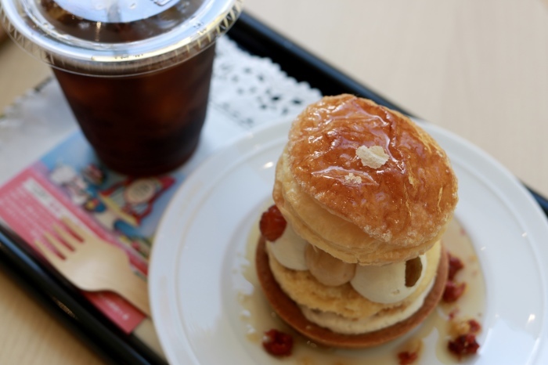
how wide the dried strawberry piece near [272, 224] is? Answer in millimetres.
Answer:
11 mm
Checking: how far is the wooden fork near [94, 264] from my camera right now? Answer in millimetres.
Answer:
379 mm
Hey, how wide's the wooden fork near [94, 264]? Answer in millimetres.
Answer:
23 mm
